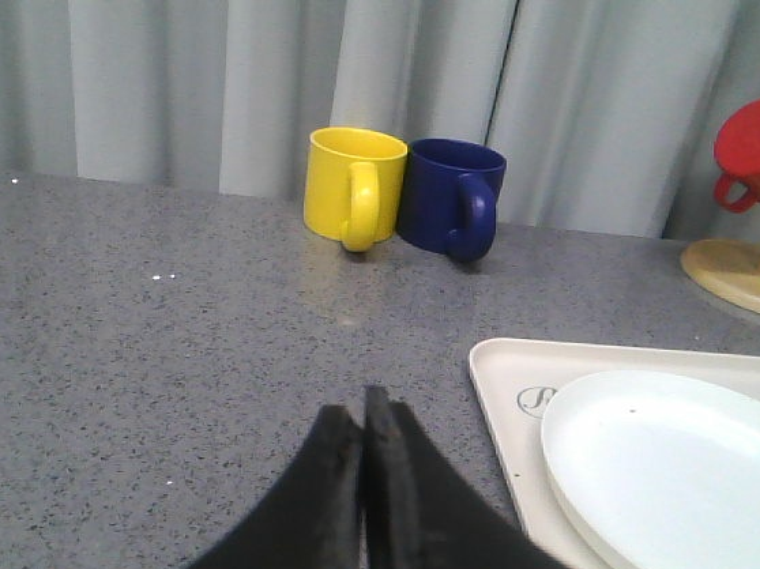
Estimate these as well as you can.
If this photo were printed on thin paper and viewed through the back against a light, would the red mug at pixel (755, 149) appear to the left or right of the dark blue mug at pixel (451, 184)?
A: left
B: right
A
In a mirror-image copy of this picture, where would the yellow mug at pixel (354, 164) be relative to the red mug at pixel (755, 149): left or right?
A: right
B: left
A
